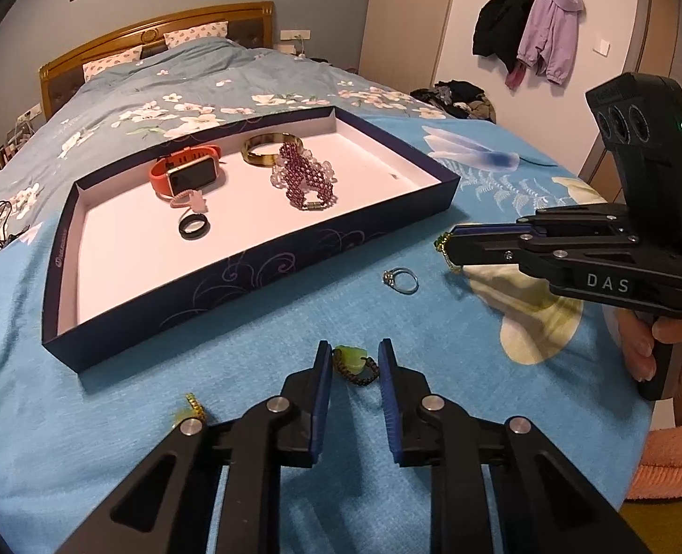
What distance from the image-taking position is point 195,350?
129 millimetres

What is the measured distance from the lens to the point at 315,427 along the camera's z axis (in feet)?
0.242

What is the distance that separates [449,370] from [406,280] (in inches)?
2.42

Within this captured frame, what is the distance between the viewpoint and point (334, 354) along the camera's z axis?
0.412ft

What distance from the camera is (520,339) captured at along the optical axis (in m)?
0.149

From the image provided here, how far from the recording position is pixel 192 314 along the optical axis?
13.7cm

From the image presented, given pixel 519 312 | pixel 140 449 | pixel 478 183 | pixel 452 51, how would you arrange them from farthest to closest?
1. pixel 452 51
2. pixel 478 183
3. pixel 519 312
4. pixel 140 449

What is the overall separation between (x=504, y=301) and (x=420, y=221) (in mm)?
87

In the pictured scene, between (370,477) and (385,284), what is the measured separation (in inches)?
4.20

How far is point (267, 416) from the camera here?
73 millimetres

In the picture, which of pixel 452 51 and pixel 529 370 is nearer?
pixel 529 370

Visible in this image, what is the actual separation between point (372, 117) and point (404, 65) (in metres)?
2.025

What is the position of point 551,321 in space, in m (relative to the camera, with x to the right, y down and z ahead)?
(0.145, 0.031, 0.159)

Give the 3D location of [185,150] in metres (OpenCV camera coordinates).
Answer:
(-0.147, -0.118, 0.225)

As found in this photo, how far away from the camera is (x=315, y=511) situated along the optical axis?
0.286ft

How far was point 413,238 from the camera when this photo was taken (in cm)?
19.8

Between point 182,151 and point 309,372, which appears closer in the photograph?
point 309,372

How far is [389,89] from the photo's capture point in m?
0.882

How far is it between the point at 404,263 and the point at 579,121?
157.3 cm

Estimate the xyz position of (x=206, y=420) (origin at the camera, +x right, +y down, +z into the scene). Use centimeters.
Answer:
(-6.0, 6.2, 10.5)

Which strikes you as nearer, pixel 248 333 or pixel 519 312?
pixel 248 333

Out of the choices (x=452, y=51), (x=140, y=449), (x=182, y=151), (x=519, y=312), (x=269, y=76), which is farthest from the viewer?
(x=452, y=51)

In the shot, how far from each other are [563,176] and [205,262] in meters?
0.502
